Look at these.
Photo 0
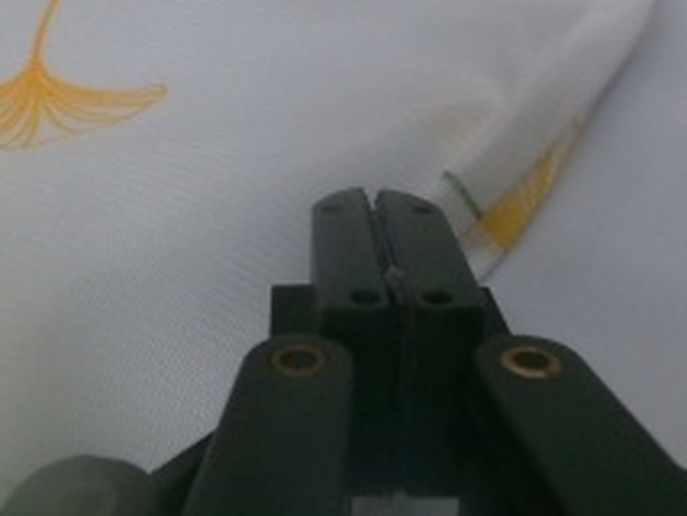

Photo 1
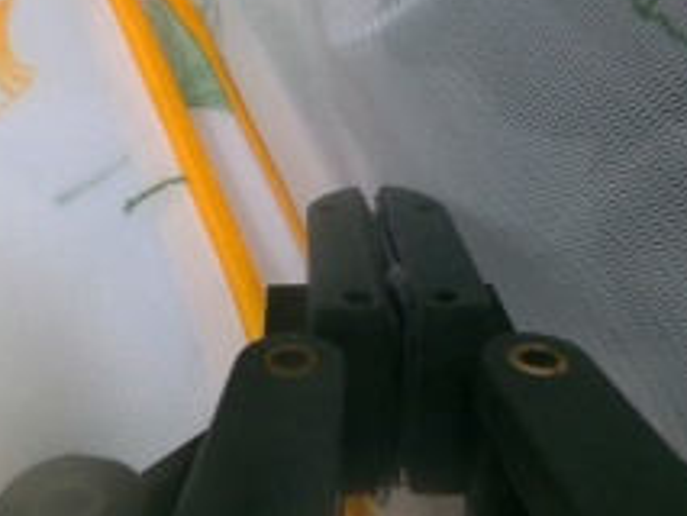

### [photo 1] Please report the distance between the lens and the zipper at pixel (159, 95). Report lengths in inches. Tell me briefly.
5.9in.

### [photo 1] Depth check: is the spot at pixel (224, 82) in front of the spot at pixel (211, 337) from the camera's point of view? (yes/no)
No.

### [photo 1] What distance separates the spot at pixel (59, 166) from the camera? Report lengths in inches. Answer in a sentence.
I'd say 5.9in.

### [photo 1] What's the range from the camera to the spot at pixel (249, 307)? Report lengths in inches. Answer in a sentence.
Its depth is about 4.6in.

